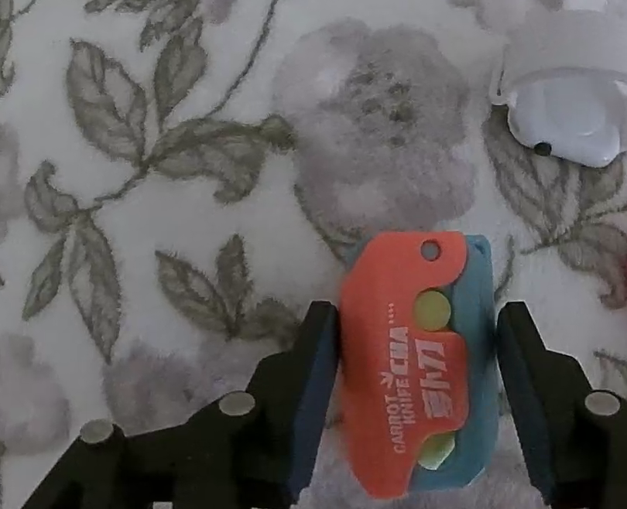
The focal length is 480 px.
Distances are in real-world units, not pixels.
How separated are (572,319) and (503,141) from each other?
6.2 cm

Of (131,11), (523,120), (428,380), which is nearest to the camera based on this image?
(428,380)

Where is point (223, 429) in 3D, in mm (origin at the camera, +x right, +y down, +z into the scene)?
(-17, 31, 80)

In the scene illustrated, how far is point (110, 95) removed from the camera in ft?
0.49

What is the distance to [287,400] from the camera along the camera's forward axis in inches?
3.48

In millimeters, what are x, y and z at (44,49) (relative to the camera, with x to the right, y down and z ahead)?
(-112, -75, 155)

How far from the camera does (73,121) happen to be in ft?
0.49

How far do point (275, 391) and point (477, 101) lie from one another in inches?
4.29

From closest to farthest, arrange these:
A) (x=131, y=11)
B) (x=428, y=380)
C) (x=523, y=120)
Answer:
(x=428, y=380) → (x=523, y=120) → (x=131, y=11)

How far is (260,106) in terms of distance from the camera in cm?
14.6

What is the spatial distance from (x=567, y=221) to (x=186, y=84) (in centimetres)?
13.3

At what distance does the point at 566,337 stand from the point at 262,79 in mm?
128

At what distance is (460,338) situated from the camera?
10.5 centimetres

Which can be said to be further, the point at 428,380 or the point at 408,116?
the point at 408,116

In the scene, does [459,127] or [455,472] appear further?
[459,127]

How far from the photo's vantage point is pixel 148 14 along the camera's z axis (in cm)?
15.3

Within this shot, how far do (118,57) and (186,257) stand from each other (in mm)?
78

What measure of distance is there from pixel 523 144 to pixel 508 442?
0.309 ft

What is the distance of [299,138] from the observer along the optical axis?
0.14 metres

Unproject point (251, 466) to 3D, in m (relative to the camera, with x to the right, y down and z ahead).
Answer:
(-0.012, 0.037, 0.077)

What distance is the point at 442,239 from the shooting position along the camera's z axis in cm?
10.8

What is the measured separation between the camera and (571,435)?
7.0cm
